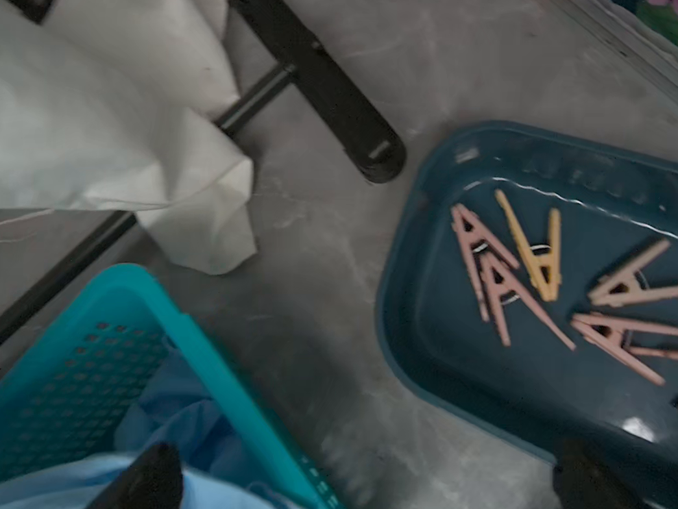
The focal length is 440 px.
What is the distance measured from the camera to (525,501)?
86 millimetres

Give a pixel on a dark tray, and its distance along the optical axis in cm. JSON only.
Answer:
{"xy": [588, 154], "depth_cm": 26.4}

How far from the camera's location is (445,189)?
0.327 metres

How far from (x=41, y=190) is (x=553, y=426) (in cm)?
33.2

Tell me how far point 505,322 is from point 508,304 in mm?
12

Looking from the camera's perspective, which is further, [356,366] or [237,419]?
[356,366]

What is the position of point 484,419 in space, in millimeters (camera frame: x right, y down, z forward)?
(86, 89, 261)

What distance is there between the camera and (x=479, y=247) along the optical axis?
0.320 m

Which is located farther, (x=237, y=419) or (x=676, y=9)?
(x=676, y=9)

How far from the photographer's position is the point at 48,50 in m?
0.228

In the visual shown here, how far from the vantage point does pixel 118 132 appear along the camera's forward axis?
264mm

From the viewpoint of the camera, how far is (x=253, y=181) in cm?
38.3

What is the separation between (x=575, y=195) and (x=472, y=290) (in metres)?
0.096

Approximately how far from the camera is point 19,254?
17.89 inches

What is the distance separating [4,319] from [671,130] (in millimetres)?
567

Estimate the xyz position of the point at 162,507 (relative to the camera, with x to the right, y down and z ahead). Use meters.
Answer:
(-0.033, 0.044, 0.088)

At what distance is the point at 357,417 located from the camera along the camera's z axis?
332 mm

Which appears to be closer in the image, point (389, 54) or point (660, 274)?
point (660, 274)
